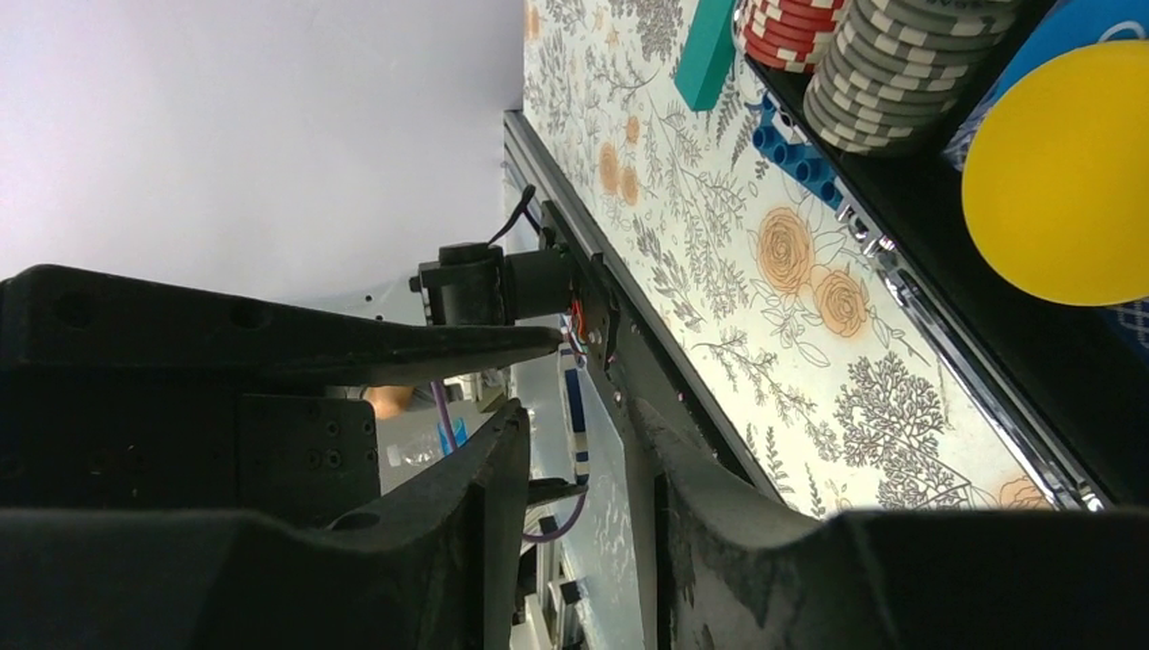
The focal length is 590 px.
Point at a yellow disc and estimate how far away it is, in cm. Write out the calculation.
Location: (1054, 179)
Opposite edges: (1055, 58), (1055, 301)
Size in the image = 301 - 58 = 243 px
True size ~ 4.8 cm
Distance from the camera = focal length * true size / size in the image = 590 * 4.8 / 243 = 11.7 cm
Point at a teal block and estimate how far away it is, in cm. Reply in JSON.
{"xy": [707, 50], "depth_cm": 27.5}
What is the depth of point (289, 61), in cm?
63.6
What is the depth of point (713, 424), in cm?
36.1
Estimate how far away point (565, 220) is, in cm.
55.8
